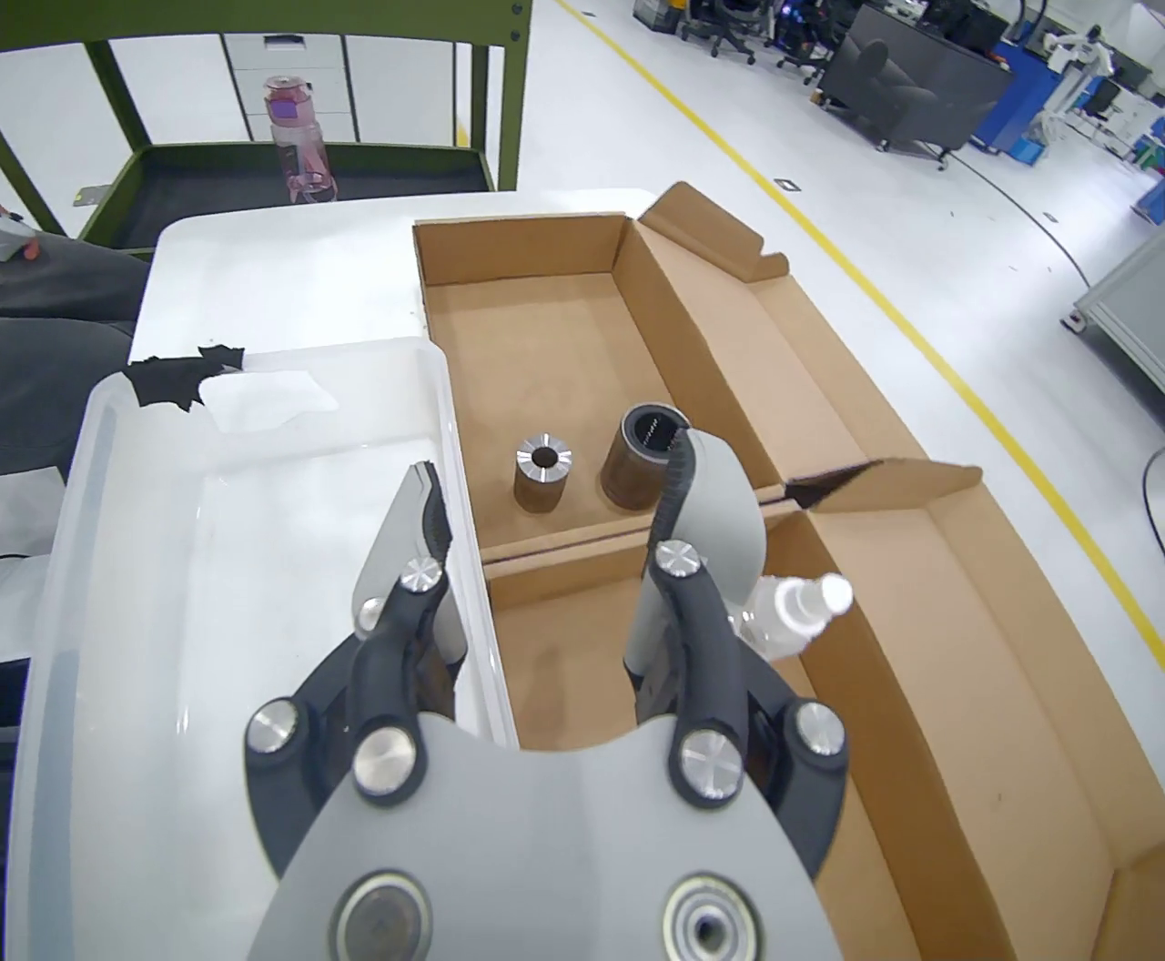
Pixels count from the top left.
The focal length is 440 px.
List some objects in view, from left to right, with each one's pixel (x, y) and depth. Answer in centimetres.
- green metal cart: [159, 186], 75.2 cm
- white plastic bin: [204, 562], 28.7 cm
- pink water bottle: [297, 135], 64.0 cm
- small metal cylinder: [543, 462], 31.3 cm
- small metal cylinder: [632, 475], 30.9 cm
- clear plastic bottle: [780, 617], 19.9 cm
- black office chair: [812, 43], 323.0 cm
- cardboard box: [1002, 802], 22.5 cm

